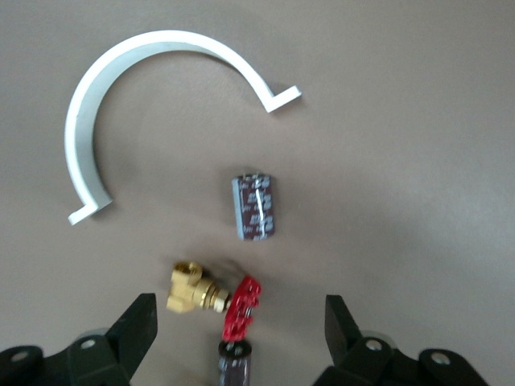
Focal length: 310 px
Question: If the fingers spread to 50 mm, is the electrolytic capacitor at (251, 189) narrow enough for them? Write 1 for yes and 0 for no.
Answer: 1

Question: The electrolytic capacitor is where the white curved hook has to end up. Which way does it move, left or right?
Answer: right

Question: Looking from the white curved hook in the image, is the electrolytic capacitor up or down?
Answer: down

